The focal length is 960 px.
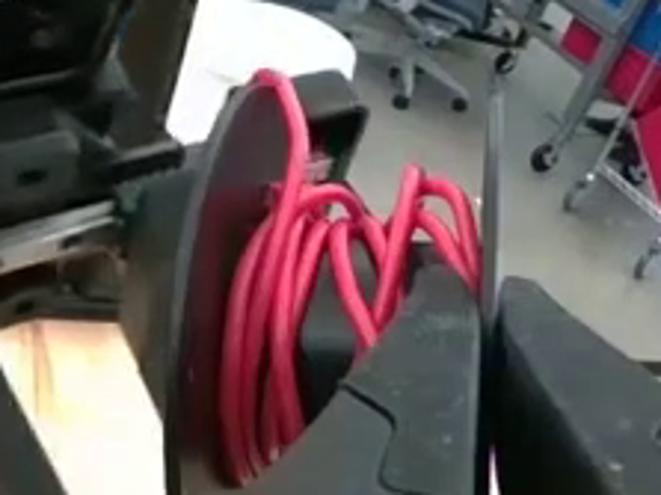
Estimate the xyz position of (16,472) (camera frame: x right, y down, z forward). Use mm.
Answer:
(-60, 42, 192)

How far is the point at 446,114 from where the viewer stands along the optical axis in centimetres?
400.1

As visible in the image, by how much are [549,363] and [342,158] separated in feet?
0.618

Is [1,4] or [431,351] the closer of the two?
[431,351]

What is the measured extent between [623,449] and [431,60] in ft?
14.572

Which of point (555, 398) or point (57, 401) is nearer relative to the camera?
point (555, 398)

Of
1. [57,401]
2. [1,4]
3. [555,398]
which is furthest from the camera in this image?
[57,401]

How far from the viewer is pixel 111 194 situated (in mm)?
239

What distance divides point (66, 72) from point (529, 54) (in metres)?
4.984

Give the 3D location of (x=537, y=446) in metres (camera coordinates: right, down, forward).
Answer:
(0.017, 0.016, 0.078)

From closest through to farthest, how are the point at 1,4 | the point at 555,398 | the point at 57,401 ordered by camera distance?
1. the point at 555,398
2. the point at 1,4
3. the point at 57,401

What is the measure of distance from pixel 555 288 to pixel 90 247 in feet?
9.509

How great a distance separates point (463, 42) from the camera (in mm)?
4833

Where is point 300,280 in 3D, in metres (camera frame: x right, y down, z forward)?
(-0.004, 0.004, 0.134)

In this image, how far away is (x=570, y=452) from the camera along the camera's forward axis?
70 millimetres

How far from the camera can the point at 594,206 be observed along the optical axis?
3741 mm

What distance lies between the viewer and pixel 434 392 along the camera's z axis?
75mm

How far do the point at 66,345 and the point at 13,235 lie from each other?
0.565 meters

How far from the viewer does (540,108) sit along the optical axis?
174.82 inches

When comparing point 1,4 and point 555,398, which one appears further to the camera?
point 1,4

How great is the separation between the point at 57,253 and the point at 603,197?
3.832 metres

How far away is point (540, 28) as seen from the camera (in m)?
4.169

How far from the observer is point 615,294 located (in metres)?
3.147
